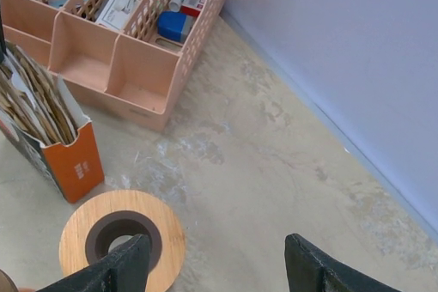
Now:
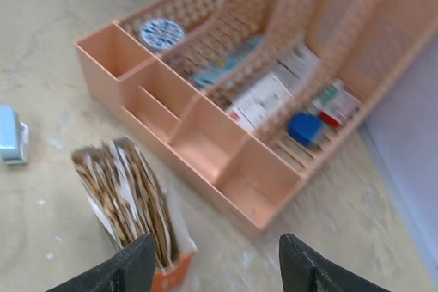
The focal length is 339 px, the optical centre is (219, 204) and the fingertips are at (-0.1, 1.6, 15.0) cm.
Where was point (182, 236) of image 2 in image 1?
[78, 115]
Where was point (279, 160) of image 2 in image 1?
[153, 47]
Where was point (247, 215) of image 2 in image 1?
[147, 108]
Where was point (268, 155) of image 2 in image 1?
[142, 47]
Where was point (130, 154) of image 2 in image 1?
[14, 54]
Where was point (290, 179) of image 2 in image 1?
[170, 63]
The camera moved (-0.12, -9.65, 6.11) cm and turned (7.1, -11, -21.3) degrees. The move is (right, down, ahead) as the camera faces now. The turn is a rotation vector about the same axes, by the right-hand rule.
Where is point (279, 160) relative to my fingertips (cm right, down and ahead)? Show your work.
Same point in image 1: (153, 47)
Lens distortion: small
With the camera's turn undone = (153, 47) rotated by (-7.1, 11, 21.3) degrees = (270, 94)
Parallax in y = 94 - 160 = -66 px
Pixels from centre = 94 - 204 = -110 px
Depth = (focal length × move down - pixels from centre × move ahead) / parallax = (339 × (-9.65) - (-110) × 6.11) / (-66) = (-3271.35 - (-672.1)) / (-66) = -2599.25 / (-66) = 39.4 cm
Right of the camera = (x - centre x) × depth / focal length = (279 - 219) × 39.4 / 339 = 7.0 cm
Down from the camera = (y - centre y) × depth / focal length = (160 - 204) × 39.4 / 339 = -5.1 cm
From the fingertips = (right, down, depth) - fingertips = (7.0, -5.1, 39.4) - (-0.1, 1.6, 15.0) = (7.1, -6.7, 24.4) cm
Between the fingers? no
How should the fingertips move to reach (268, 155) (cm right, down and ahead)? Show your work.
Same point in image 1: (142, 47)
Lens distortion: small
With the camera's turn undone = (142, 47) rotated by (-7.1, 11, 21.3) degrees = (260, 91)
Parallax in y = 91 - 155 = -64 px
Pixels from centre = 91 - 204 = -113 px
Depth = (focal length × move down - pixels from centre × move ahead) / parallax = (339 × (-9.65) - (-113) × 6.11) / (-64) = (-3271.35 - (-690.43)) / (-64) = -2580.92 / (-64) = 40.3 cm
Right of the camera = (x - centre x) × depth / focal length = (268 - 219) × 40.3 / 339 = 5.8 cm
Down from the camera = (y - centre y) × depth / focal length = (155 - 204) × 40.3 / 339 = -5.8 cm
From the fingertips = (right, down, depth) - fingertips = (5.8, -5.8, 40.3) - (-0.1, 1.6, 15.0) = (5.9, -7.4, 25.3) cm
Between the fingers? no
